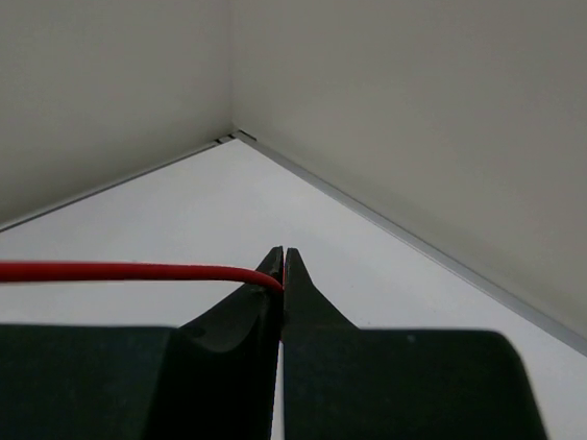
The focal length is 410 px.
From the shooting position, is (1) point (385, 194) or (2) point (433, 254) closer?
(2) point (433, 254)

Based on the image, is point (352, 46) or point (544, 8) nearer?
point (544, 8)

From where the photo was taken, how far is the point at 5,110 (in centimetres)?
50.8

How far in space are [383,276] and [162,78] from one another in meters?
0.449

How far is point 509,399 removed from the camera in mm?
31

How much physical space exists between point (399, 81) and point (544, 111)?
6.50 inches

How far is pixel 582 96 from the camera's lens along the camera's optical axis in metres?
0.358

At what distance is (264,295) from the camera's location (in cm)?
10.1

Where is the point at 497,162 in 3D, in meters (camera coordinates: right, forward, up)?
(0.226, 0.446, 0.064)

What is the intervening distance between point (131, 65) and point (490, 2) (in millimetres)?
475

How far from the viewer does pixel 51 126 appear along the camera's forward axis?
0.556m

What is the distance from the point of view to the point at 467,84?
0.429 metres

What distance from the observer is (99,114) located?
59.3 cm

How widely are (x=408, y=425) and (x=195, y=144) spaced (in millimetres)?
757

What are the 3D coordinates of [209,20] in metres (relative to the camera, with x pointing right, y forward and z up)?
(-0.134, 0.637, 0.317)

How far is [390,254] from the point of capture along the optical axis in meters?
0.532

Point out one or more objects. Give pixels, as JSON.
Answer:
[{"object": "thin red cord", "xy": [93, 270]}]

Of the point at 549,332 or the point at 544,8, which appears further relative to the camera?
the point at 549,332
